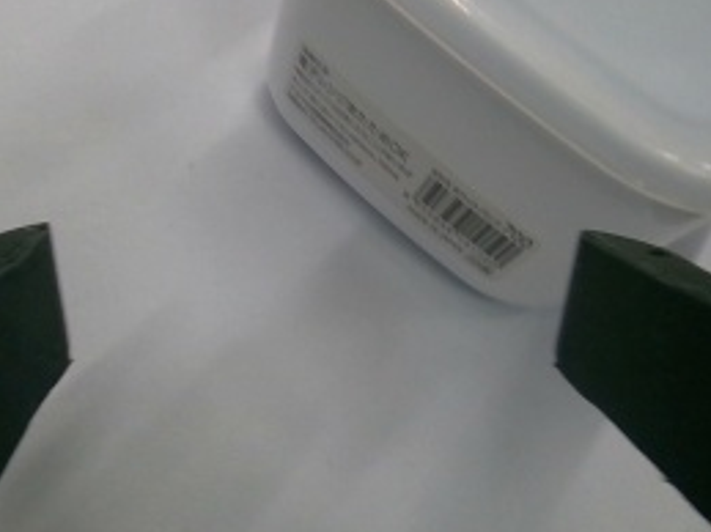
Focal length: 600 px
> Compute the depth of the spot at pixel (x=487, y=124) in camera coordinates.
0.117 m
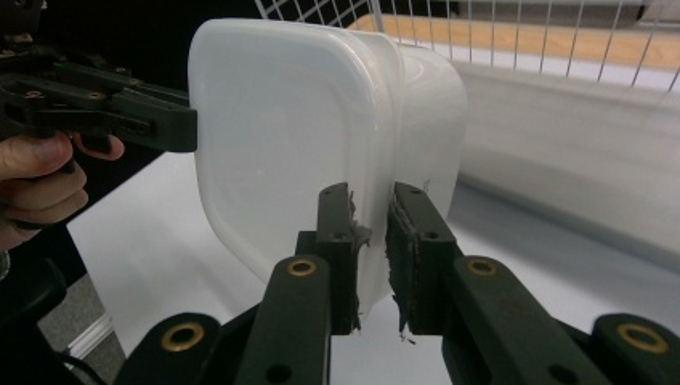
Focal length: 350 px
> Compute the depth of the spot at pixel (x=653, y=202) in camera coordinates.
0.236 m
